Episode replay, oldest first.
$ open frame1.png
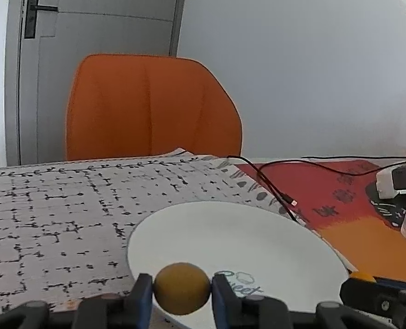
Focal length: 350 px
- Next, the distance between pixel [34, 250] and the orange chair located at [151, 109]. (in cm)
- 61 cm
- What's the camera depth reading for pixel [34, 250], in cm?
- 30 cm
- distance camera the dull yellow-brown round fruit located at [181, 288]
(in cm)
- 13 cm
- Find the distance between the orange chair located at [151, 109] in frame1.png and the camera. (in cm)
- 87 cm
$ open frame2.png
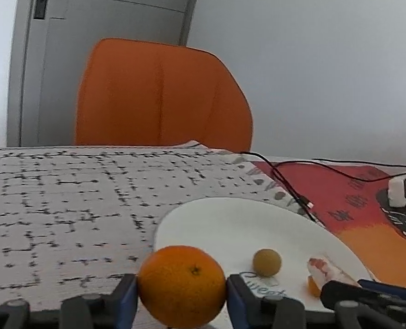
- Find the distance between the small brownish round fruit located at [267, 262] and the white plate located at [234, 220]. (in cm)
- 7 cm
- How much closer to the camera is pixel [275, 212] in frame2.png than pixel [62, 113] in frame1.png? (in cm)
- 126 cm
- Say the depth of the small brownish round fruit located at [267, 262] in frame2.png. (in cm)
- 30 cm
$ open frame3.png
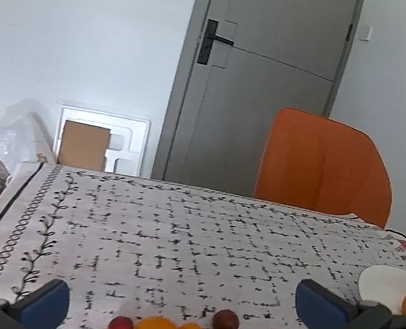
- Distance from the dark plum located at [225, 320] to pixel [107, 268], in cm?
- 13 cm
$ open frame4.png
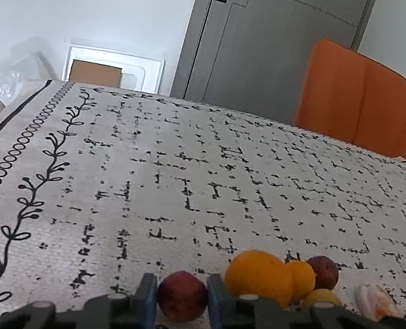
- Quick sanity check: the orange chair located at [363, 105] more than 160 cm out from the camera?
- no
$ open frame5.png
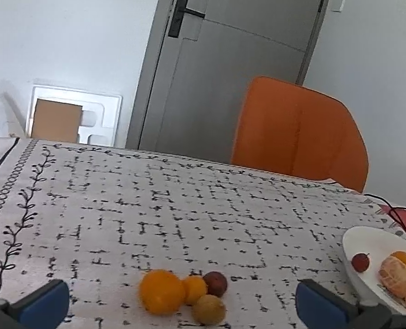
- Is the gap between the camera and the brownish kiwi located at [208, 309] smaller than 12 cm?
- no
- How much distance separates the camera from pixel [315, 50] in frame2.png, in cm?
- 107 cm
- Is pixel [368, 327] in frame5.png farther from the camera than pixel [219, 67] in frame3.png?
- no
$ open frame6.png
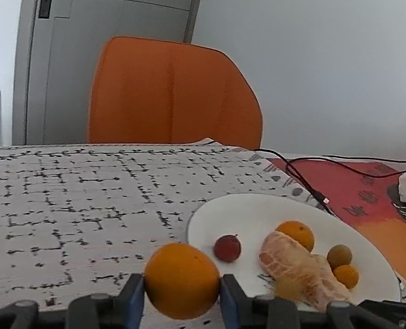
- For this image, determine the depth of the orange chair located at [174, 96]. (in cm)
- 85 cm
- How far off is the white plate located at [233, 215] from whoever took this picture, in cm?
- 34 cm
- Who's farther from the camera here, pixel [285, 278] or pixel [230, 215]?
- pixel [230, 215]
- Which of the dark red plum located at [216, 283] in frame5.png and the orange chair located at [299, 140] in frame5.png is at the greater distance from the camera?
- the orange chair
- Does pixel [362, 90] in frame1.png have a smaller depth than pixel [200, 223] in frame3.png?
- no
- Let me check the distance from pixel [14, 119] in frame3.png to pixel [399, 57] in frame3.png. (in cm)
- 196 cm
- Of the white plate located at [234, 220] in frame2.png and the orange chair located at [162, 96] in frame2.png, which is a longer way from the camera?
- the orange chair
